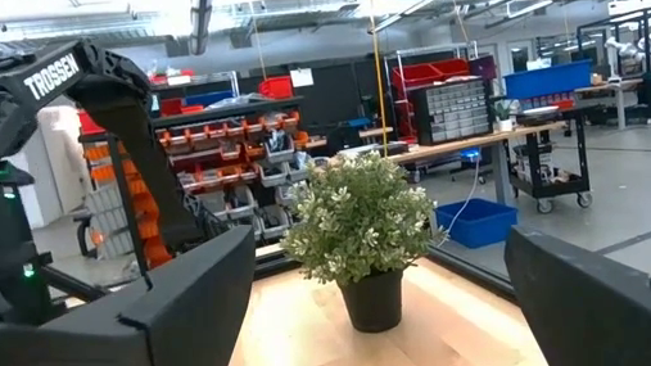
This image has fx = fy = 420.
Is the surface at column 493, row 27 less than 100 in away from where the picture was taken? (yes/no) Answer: No.
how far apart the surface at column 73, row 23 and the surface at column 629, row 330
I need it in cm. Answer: About 587.7 cm.
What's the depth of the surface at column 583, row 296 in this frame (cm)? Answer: It's about 7.6 cm away.
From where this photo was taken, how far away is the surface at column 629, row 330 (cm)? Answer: Looks like 6.5 cm.
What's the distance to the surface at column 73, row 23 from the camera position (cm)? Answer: Roughly 479.4 cm.
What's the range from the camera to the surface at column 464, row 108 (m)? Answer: About 2.749 m.
